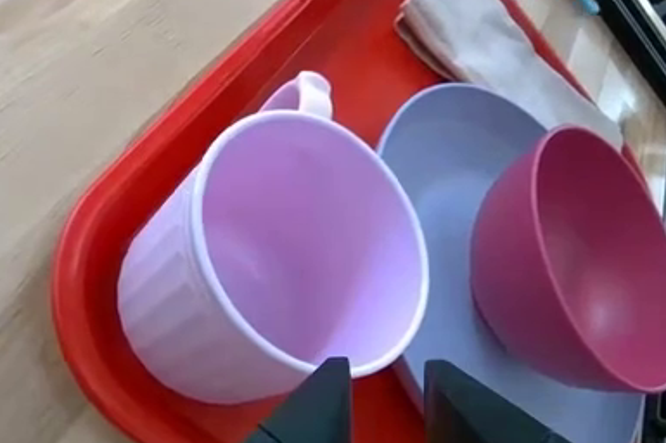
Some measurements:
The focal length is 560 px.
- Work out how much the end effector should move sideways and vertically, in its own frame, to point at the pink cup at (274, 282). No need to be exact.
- left 0.04 meters, then down 0.03 meters
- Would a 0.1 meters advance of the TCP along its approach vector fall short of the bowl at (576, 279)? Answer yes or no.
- yes
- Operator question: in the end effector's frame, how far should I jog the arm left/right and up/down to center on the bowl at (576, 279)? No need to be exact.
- right 0.14 meters, then down 0.06 meters
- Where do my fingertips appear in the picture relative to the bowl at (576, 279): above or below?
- below
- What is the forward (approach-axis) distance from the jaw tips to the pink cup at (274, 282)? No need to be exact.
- 0.14 meters
